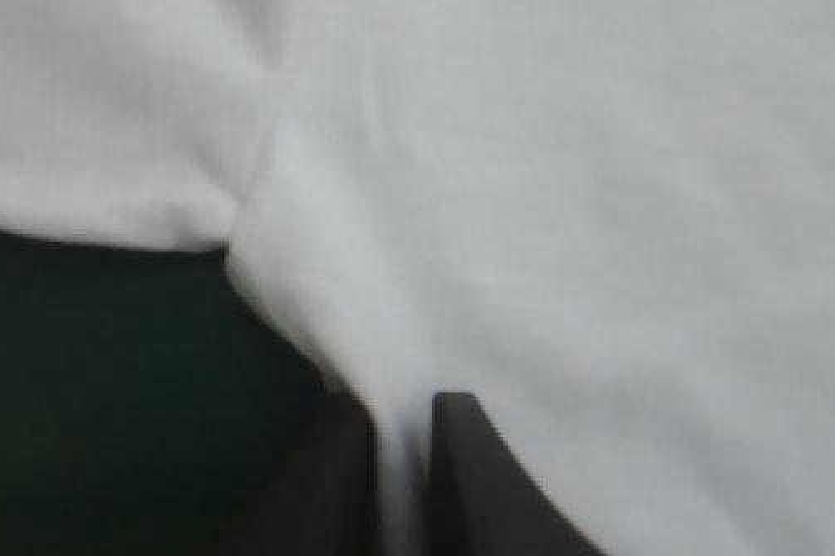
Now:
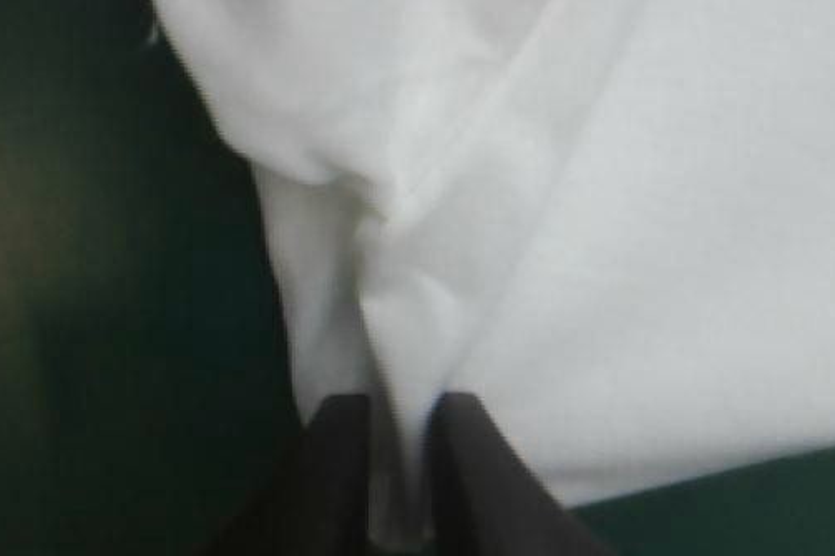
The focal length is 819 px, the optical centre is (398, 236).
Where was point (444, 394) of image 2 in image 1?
moved
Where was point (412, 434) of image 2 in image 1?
moved
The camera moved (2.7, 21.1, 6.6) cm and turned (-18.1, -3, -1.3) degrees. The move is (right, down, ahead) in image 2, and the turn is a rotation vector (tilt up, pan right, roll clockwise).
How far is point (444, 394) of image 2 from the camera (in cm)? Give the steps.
Same point in image 1: it moved, so can't triangulate
Depth by eye ≈ 11.4 cm
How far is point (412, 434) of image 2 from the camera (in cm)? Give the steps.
Same point in image 1: it moved, so can't triangulate
Depth by eye ≈ 10.7 cm
